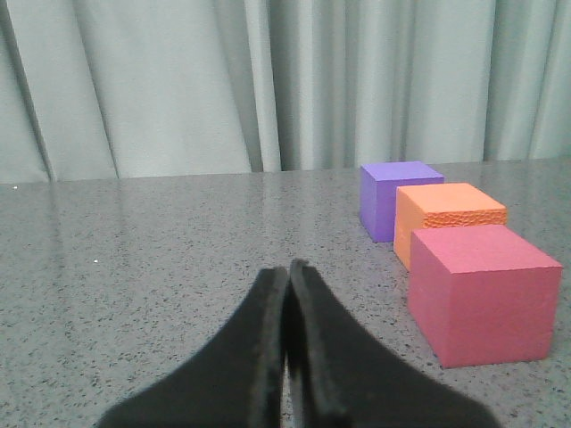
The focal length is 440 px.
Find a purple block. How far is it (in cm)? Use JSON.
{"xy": [381, 203], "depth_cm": 39.0}
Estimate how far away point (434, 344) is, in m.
0.255
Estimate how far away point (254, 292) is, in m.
0.097
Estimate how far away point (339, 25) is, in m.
0.633
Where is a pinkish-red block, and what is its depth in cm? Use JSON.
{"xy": [482, 295], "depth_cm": 23.0}
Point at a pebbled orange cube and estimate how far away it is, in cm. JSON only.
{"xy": [446, 219], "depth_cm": 30.6}
